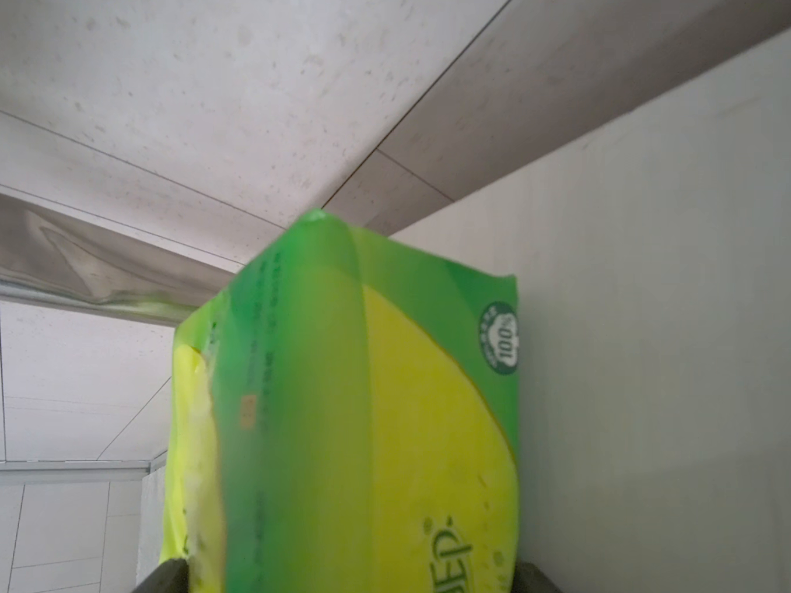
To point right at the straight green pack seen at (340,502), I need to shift 1 millimetre left and 38 millimetres up.
